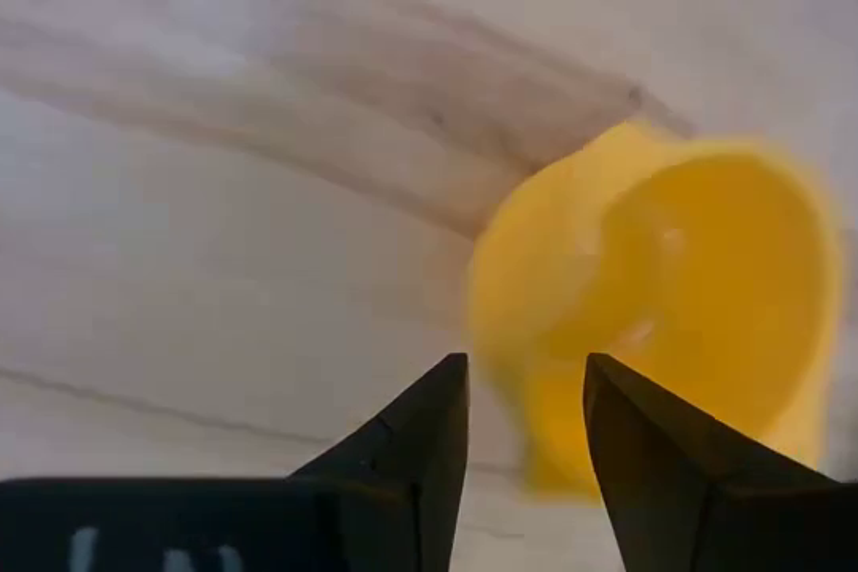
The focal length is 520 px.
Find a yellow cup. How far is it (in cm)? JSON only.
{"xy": [658, 253], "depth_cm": 13.5}
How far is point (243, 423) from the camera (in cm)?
12.2
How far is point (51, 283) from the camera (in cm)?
10.0
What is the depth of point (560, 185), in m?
0.124
